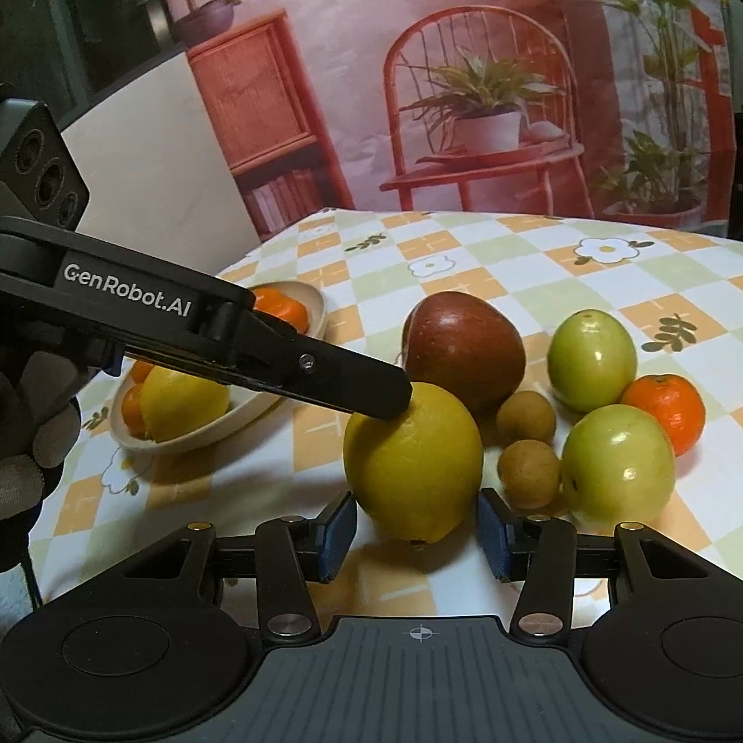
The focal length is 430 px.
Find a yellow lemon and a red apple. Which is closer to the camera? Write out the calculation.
Yellow lemon: pixel (414, 468), depth: about 13.2 cm
Red apple: pixel (459, 344), depth: about 18.2 cm
Compare the depths: 13.2 < 18.2
Closer to the camera: yellow lemon
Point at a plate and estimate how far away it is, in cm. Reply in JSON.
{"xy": [246, 403], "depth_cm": 22.8}
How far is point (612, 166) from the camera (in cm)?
80.3
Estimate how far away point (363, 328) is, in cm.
30.8
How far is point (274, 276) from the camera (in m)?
0.44
